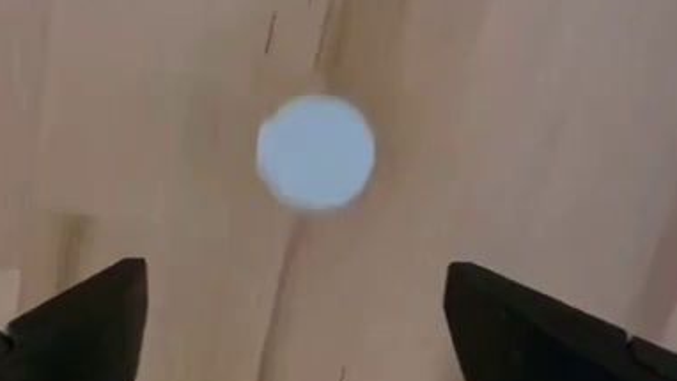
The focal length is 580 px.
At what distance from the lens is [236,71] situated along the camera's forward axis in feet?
0.61

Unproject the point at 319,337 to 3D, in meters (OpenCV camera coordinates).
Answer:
(-0.008, 0.054, 0.211)

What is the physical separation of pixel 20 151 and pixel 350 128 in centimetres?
12.2

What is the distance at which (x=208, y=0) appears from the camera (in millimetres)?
181

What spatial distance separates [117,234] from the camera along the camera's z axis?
19.4 centimetres

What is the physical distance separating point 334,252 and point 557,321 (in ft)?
0.41

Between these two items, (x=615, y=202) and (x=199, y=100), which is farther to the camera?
(x=615, y=202)

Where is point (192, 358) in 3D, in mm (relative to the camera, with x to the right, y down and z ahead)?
(-55, 63, 207)

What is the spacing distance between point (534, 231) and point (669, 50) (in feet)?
0.24

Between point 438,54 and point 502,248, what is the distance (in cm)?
7.2

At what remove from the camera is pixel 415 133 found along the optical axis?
19.9cm

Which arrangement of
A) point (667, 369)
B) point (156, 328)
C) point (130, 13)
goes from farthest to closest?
1. point (156, 328)
2. point (130, 13)
3. point (667, 369)

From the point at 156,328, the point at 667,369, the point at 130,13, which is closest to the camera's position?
the point at 667,369

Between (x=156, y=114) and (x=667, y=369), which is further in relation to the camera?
(x=156, y=114)

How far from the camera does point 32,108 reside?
0.592ft

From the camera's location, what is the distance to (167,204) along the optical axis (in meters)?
0.19

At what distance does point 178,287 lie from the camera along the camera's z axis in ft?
0.66

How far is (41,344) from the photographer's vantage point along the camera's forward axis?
0.07 meters

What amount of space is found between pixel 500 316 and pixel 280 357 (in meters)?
0.14

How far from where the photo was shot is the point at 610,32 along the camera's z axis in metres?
0.20

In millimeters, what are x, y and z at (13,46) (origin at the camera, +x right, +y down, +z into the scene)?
(-107, -48, 175)

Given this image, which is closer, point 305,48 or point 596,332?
point 596,332

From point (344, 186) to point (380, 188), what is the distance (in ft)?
0.22
